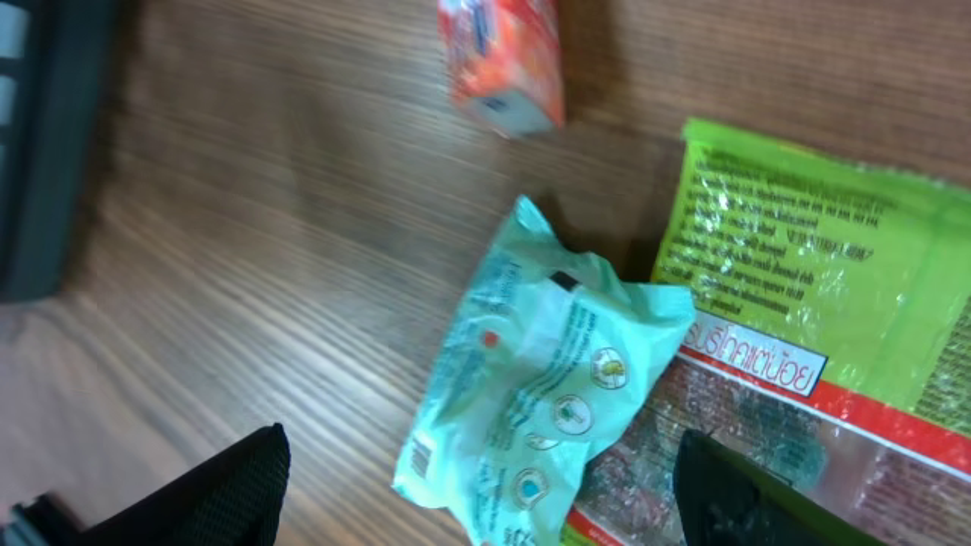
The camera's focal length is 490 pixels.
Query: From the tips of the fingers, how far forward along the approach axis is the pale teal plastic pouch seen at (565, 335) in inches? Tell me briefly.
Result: Looks like 2.4 inches.
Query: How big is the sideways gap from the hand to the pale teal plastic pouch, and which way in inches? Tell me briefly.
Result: Probably 1.0 inches right.
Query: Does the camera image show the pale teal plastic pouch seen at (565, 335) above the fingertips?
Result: Yes.
